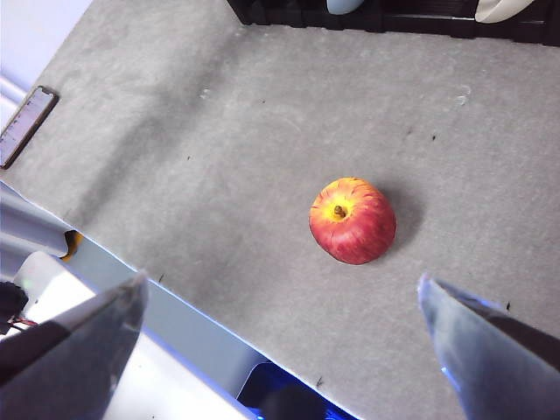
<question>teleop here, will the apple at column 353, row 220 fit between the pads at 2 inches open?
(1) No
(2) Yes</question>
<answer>1</answer>
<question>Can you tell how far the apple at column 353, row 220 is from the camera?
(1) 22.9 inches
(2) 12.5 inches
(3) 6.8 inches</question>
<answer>2</answer>
